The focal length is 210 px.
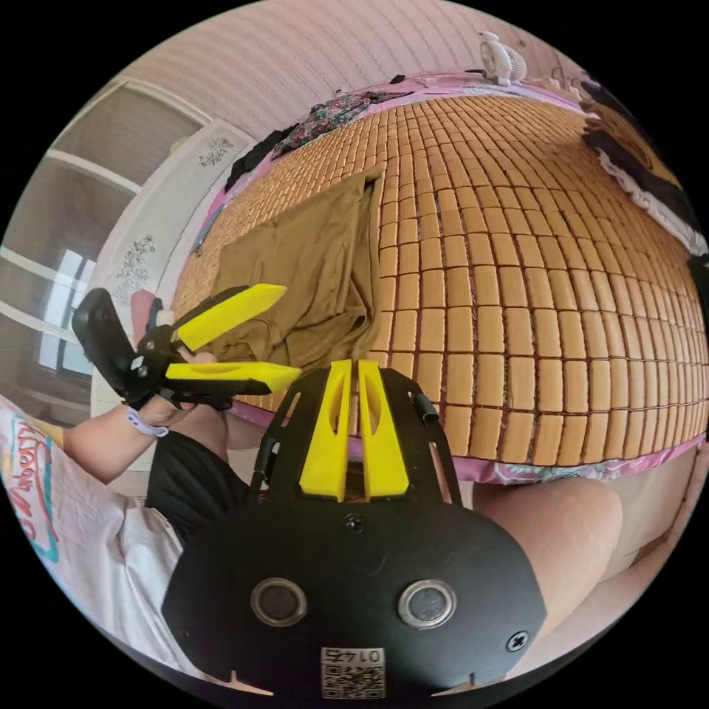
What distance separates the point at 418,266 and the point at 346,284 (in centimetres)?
7.6

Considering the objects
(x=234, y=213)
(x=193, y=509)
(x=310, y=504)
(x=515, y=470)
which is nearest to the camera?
(x=310, y=504)

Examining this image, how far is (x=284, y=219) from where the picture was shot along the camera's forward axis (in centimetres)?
33.3

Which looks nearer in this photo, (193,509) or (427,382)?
(427,382)

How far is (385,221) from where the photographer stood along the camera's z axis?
0.700 ft

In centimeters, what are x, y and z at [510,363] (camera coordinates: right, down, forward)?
(11.6, 0.1, 12.6)

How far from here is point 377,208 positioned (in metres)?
0.22

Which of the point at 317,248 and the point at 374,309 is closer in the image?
the point at 374,309

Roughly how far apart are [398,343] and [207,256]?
0.82 metres

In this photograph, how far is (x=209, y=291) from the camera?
45.6 cm

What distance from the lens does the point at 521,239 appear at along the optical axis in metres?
0.13

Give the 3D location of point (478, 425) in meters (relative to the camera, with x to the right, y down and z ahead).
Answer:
(0.092, 0.046, 0.131)

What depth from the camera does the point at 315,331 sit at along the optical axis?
0.724 feet

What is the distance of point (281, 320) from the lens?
0.25 m

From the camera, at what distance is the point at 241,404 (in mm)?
297

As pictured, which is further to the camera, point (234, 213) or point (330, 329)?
point (234, 213)

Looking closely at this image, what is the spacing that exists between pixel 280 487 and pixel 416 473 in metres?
0.04

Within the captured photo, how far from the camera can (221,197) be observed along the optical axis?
36.39 inches

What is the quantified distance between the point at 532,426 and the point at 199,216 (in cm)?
160.1

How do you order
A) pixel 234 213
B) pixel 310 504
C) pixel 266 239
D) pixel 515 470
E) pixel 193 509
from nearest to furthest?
pixel 310 504
pixel 515 470
pixel 193 509
pixel 266 239
pixel 234 213

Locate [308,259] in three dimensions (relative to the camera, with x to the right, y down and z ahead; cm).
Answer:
(-6.0, -13.7, 25.7)

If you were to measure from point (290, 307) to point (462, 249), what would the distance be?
0.667 feet

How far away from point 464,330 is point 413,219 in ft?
0.46
